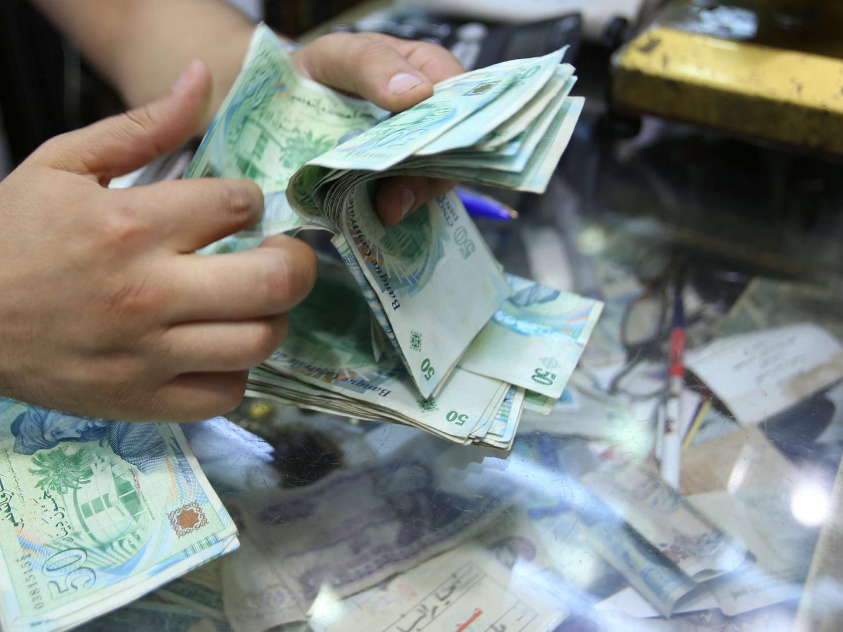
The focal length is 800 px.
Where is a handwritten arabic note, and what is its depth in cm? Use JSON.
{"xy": [444, 599], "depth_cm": 25.5}
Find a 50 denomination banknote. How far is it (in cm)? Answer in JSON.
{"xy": [80, 507], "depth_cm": 26.3}
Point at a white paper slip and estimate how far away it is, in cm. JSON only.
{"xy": [769, 369], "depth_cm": 32.2}
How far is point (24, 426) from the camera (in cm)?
28.7
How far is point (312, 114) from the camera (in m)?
0.347
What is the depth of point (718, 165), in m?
0.458
